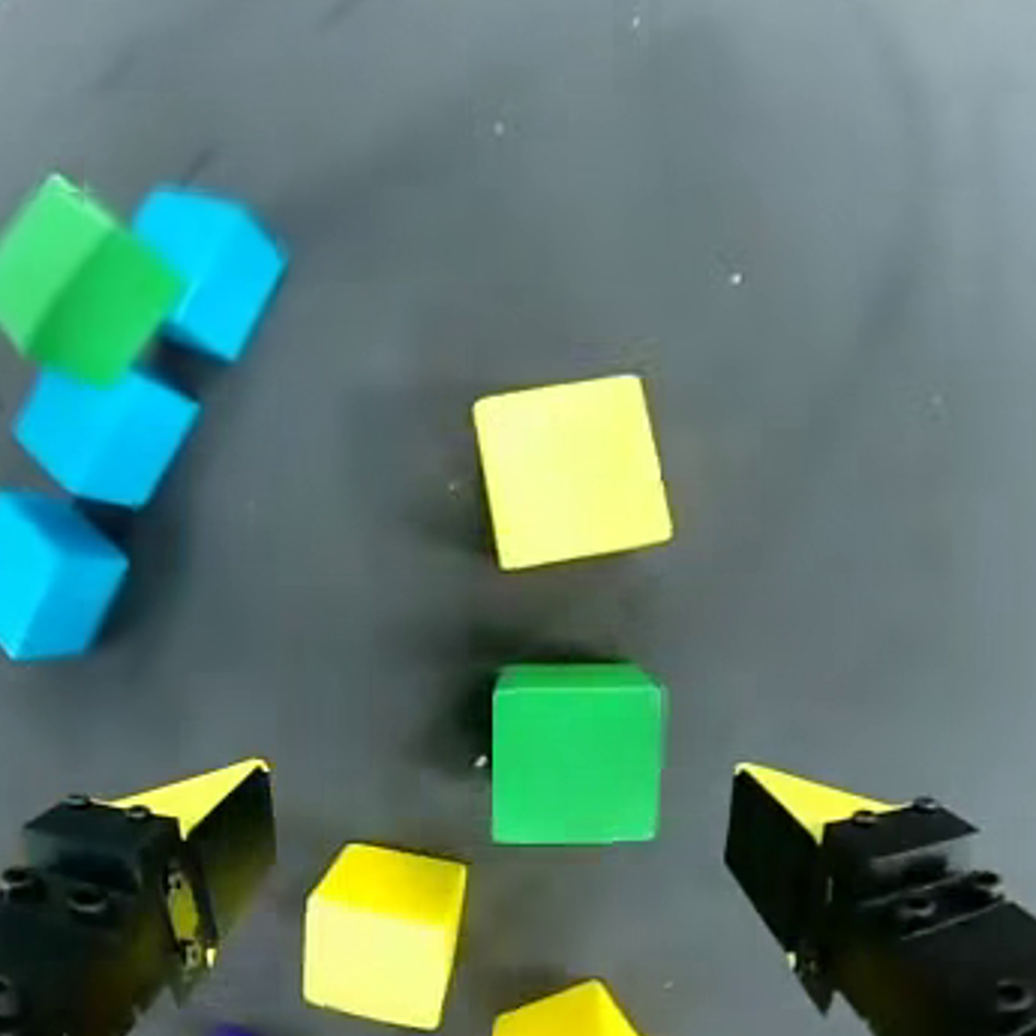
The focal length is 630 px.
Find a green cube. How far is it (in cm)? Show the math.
Position in the image: (575, 755)
Edge pixels: (490, 755), (662, 755)
Span in pixels = 662 - 490 = 172 px
Real span ≈ 3.0 cm
Distance = focal length × real span / span in pixels = 630 × 3.0 / 172 = 11.0 cm
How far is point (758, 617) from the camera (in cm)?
13.4
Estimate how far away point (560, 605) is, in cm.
13.7
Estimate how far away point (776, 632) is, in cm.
13.4
